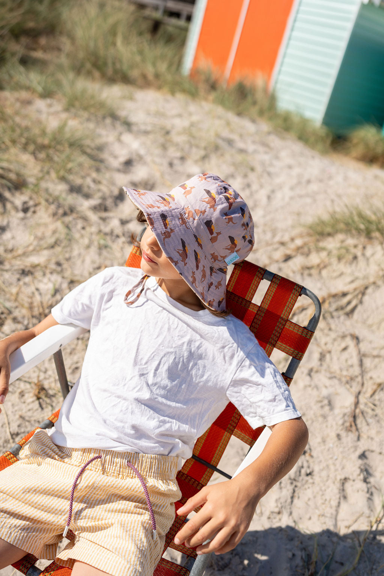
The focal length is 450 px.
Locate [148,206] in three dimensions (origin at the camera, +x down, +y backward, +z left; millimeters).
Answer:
(-235, -1303, 126)

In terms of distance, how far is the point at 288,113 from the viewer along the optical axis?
6.12 metres

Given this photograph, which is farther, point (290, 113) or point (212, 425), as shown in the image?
point (290, 113)

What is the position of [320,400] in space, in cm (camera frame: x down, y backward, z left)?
(63, -251, -72)

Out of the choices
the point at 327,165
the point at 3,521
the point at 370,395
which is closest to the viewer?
the point at 3,521

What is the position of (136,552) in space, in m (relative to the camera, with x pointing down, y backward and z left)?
(0.70, -1.18, 0.15)

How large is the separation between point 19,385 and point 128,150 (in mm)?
2600

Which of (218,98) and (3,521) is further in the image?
(218,98)

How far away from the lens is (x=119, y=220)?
136 inches

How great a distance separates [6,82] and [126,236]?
2.48m

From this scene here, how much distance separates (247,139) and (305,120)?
1.59 meters

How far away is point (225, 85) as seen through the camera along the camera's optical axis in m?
6.54

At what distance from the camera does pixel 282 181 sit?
4414mm

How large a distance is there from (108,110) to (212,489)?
13.6 feet

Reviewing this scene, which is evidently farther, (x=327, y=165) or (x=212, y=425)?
(x=327, y=165)

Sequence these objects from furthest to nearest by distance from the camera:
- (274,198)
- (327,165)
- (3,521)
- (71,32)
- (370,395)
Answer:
(71,32), (327,165), (274,198), (370,395), (3,521)

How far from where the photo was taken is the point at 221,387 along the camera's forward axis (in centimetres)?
141

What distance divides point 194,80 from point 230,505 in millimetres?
6381

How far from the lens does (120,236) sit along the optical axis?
333 centimetres

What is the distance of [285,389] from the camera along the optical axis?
4.50 feet

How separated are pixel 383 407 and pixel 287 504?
0.85 metres

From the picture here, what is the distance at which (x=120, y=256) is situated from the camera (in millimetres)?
3184

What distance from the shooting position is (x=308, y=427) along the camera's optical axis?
2371mm
